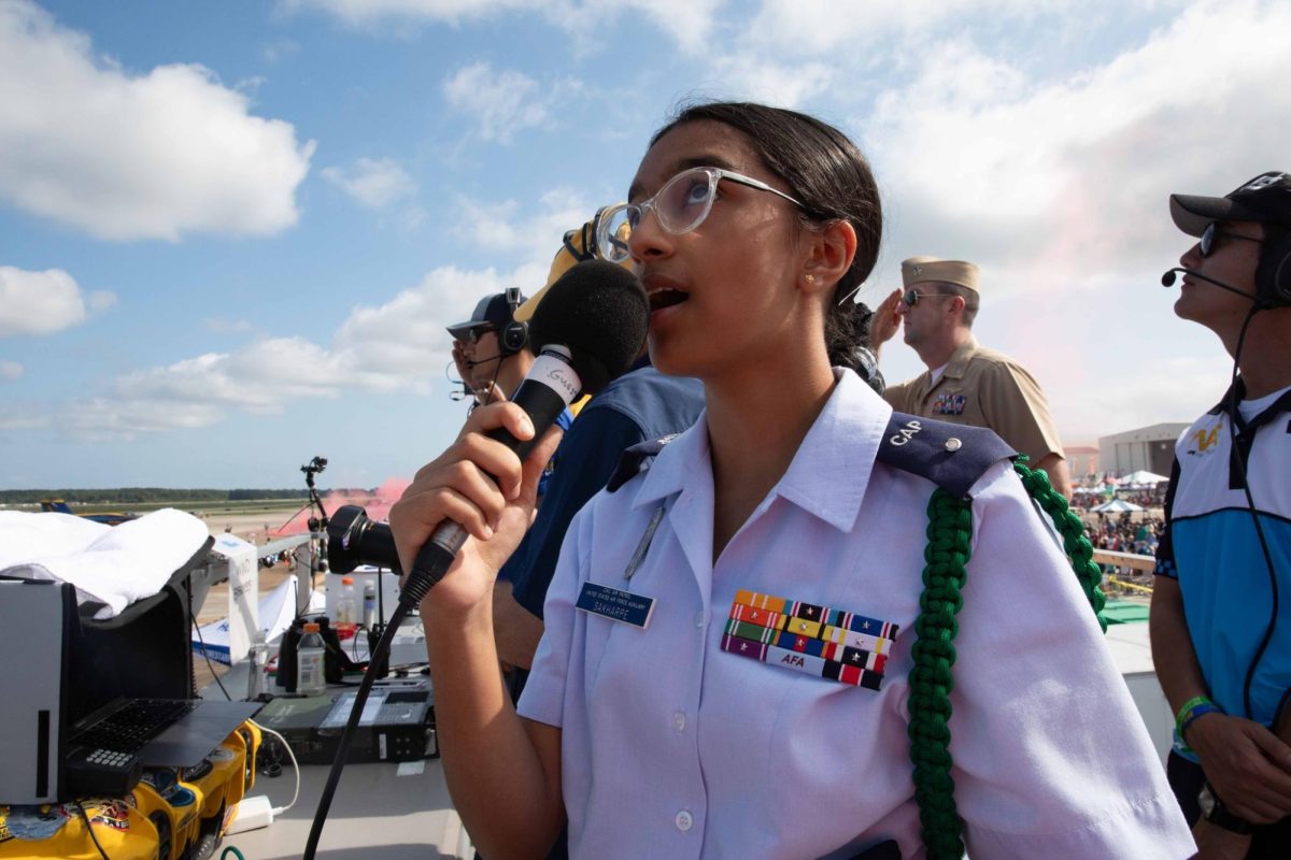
(1) Hey, how wide's the black microphone foam windscreen, in centimeters?
Solution: 7.6 cm
(2) Checking: how far is the black microphone foam windscreen from my camera right now, in centimeters?
Solution: 61.6 cm
(3) how far away is the black microphone foam windscreen at pixel x=594, y=320 from the handheld microphone at pixel x=559, y=373
Measure in centimeters.
Solution: 5.0 cm
